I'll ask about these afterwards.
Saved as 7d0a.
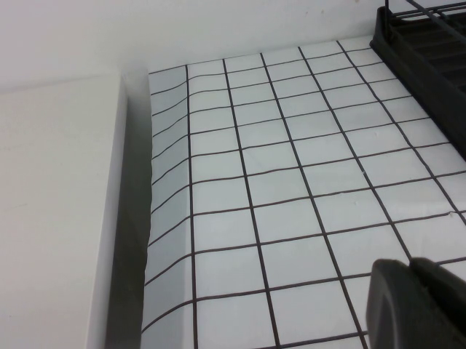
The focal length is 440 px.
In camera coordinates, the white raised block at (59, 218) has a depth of 0.377 m.
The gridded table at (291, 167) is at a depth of 0.397 m.
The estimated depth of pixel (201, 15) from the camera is 0.556 m.
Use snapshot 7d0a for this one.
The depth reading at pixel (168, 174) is 0.418 m.
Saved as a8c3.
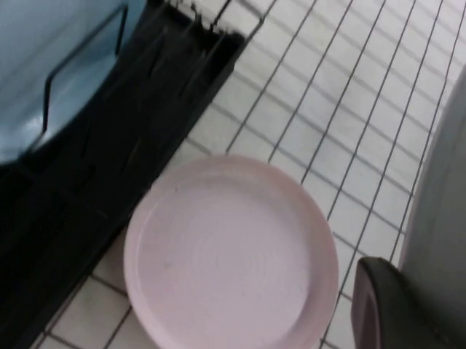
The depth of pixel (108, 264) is 0.348 m.
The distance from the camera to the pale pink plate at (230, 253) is 0.383 m.
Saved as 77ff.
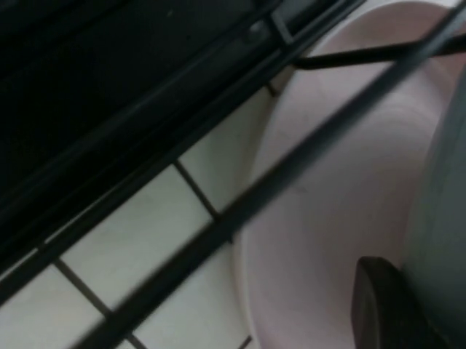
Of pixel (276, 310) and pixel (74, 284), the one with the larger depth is pixel (276, 310).
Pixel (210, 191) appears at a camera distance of 0.182 m.
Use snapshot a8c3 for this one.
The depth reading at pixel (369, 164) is 0.496 m.
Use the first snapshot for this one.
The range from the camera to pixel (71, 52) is 0.564 m.
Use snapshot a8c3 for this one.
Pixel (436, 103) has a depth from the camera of 0.587 m.
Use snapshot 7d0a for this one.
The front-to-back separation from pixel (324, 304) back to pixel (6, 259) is 0.061 m.
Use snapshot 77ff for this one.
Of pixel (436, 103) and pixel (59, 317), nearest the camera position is pixel (59, 317).
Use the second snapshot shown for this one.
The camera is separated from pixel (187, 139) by 0.415 m.
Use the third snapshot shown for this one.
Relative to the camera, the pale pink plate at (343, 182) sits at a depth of 0.212 m.
